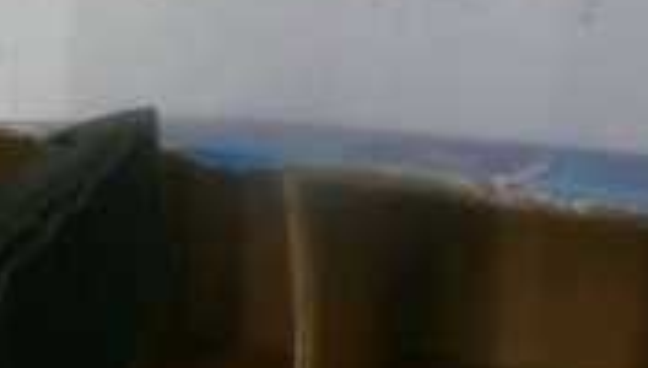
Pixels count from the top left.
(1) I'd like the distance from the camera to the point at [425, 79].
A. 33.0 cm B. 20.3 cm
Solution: A. 33.0 cm
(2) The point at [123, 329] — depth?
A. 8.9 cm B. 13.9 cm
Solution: A. 8.9 cm
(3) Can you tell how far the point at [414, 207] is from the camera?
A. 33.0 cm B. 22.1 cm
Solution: A. 33.0 cm
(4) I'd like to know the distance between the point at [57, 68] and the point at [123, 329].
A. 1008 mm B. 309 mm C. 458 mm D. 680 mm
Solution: B. 309 mm
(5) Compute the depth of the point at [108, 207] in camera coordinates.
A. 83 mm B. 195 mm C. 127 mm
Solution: A. 83 mm
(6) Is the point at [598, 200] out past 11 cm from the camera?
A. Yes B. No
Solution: A. Yes
